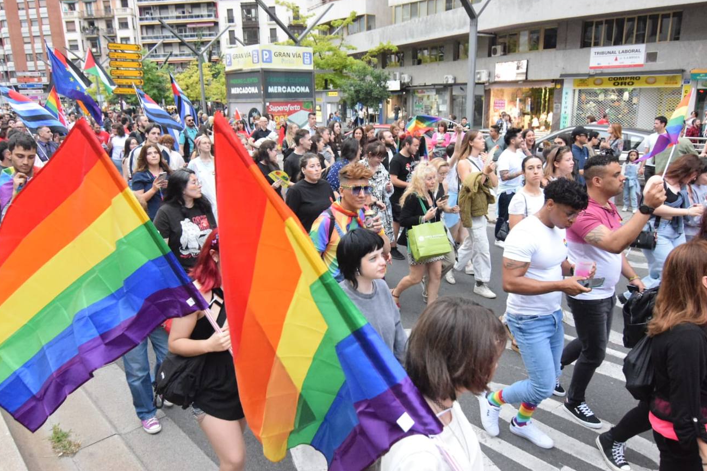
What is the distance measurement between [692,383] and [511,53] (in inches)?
1237

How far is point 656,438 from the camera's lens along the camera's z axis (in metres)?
2.63

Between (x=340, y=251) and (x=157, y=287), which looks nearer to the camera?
(x=157, y=287)

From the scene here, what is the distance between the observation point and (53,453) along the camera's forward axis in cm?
353

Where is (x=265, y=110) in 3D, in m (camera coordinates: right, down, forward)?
(-3.38, -4.77, 19.46)

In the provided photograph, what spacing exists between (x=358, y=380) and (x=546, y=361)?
83.2 inches

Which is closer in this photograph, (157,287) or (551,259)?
(157,287)

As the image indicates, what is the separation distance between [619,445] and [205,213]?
339cm

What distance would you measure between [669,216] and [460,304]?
172 inches

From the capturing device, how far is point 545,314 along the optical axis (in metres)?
3.35

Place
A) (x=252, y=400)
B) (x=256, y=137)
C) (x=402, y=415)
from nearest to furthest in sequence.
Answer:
1. (x=402, y=415)
2. (x=252, y=400)
3. (x=256, y=137)

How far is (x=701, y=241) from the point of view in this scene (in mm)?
2497

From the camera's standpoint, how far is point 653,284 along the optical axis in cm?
571

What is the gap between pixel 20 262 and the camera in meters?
2.61

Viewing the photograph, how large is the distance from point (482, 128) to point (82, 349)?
108 feet

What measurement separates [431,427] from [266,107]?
19.4m

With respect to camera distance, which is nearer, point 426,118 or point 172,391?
point 172,391

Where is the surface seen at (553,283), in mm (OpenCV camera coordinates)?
(1226, 292, 3143)

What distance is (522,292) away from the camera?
3.23 metres

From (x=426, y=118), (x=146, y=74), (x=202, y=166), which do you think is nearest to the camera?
(x=202, y=166)

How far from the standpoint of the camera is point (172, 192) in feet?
13.0

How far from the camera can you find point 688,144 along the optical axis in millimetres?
7954

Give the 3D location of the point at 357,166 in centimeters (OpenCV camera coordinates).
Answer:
(3, -58, 427)
